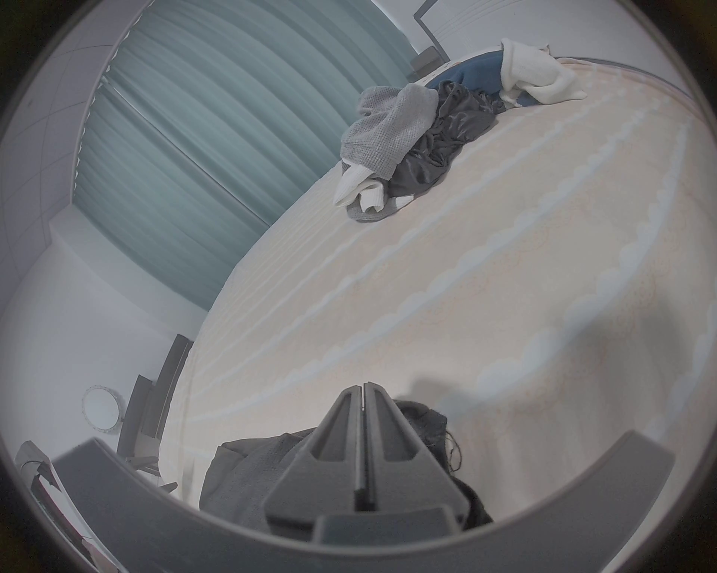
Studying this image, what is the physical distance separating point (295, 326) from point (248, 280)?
526mm

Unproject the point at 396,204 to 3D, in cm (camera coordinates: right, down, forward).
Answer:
(4.9, -10.5, 23.6)

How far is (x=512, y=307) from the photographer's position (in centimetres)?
9.5

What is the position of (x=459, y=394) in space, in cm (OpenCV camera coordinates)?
(5.5, 5.9, 9.0)

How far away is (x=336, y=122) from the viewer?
106.8 centimetres

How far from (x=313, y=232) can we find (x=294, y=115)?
1.221 meters

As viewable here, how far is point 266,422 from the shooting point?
17.2 centimetres

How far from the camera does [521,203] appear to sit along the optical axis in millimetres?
123

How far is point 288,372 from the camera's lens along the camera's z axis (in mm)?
197

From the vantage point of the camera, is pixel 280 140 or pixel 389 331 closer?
pixel 389 331

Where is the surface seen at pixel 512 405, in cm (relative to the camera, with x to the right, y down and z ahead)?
(7.5, 5.8, 6.9)

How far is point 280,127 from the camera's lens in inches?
40.79

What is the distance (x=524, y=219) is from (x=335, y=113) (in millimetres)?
1457

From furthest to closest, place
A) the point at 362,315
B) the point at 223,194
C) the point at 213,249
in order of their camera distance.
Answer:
the point at 213,249
the point at 223,194
the point at 362,315

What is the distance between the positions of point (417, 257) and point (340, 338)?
10.3cm

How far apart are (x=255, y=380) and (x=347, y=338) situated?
0.551ft

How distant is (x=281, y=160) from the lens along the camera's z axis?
47.13 inches

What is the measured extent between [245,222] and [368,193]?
1.652m

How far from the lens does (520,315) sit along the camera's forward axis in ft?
0.294

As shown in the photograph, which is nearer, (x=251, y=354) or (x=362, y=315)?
(x=362, y=315)

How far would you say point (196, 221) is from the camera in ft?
4.529

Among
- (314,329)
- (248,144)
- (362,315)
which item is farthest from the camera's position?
(248,144)

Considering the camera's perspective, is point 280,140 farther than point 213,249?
No
